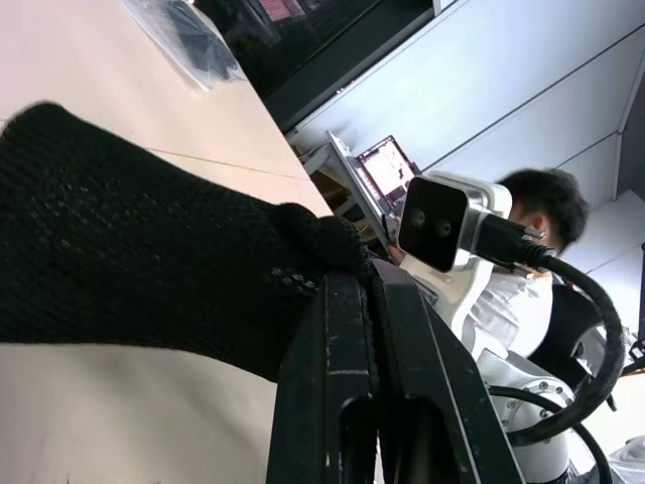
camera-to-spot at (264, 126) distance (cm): 66.4
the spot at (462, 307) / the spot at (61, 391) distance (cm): 17.7
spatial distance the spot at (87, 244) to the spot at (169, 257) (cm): 1.9
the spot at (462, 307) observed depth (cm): 19.1
